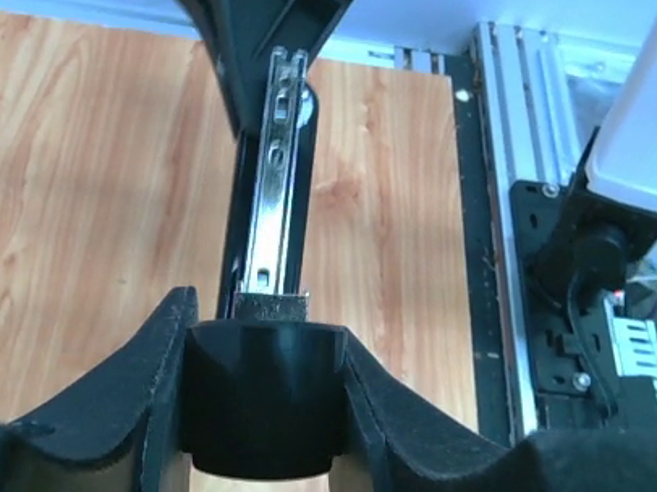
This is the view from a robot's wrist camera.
In camera coordinates, the point at [641, 250] has a depth of 44.4cm.
From where the picture was taken, the point at [62, 186] is about 50.8cm away.
The vector from the point at [641, 250] to the point at [588, 287] has a length of 6.7cm.
The camera is separated from the point at [390, 26] by 71.2cm.
From the lens, the point at [588, 287] is about 50.3cm away.
The point at [568, 350] lies at roughly 52.1cm from the camera.
